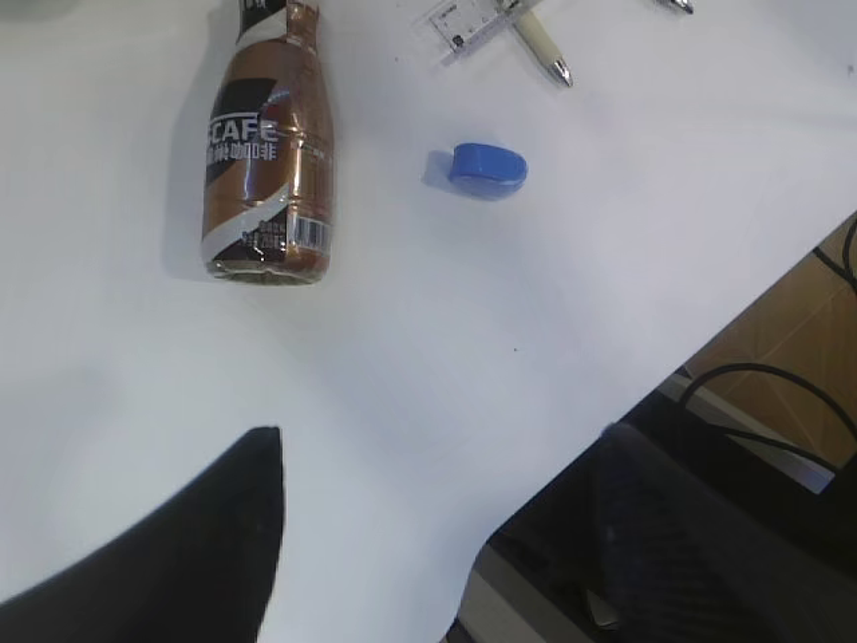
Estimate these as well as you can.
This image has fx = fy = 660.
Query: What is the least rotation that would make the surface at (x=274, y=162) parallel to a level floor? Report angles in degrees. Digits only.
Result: 4
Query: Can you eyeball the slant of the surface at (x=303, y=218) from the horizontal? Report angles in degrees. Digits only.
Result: 37
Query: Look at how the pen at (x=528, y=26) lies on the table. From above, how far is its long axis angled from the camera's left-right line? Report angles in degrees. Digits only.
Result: 52
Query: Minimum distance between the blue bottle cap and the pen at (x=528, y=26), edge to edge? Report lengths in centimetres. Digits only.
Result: 6.8
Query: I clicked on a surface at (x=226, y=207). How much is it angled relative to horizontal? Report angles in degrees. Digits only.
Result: 36
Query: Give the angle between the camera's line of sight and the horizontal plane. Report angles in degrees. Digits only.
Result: 78
